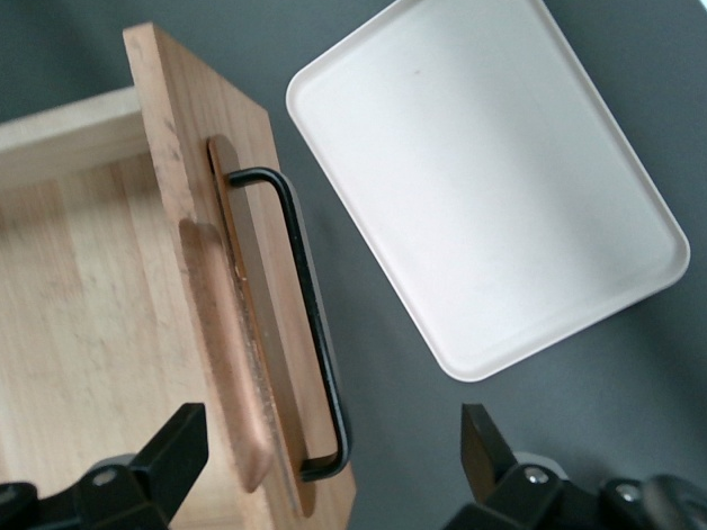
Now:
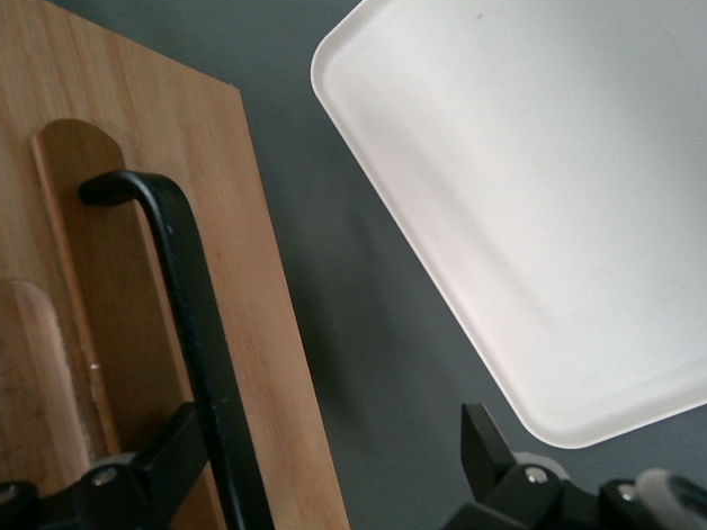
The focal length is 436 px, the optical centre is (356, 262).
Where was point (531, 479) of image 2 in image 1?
on the gripper
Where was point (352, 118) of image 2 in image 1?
[318, 135]
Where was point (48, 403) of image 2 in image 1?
[219, 296]
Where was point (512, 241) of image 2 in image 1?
[436, 233]
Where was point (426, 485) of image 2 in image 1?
[368, 422]
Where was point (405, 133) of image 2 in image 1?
[360, 150]
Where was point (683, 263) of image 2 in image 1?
[544, 251]
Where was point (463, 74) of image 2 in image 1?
[404, 111]
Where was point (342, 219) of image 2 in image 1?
[307, 214]
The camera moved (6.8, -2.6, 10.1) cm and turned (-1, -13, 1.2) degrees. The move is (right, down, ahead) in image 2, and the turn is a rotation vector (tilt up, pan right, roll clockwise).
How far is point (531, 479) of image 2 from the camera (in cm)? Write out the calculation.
Same point in image 1: it moves with the camera, so can't triangulate
Depth ≈ 9.3 cm
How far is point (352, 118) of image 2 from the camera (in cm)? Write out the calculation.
Same point in image 1: (318, 135)
Lens distortion: small
With the camera's turn undone = (318, 135) rotated by (1, 13, -1.2) degrees = (415, 126)
Parallax in x = 415 - 352 = 63 px
Pixels from centre = 415 - 356 = 59 px
Depth = (focal length × move right - pixels from centre × move ahead) / parallax = (436 × 6.8 - 59 × 10.1) / 63 = (2964.8 - 595.9) / 63 = 2368.9 / 63 = 37.6 cm
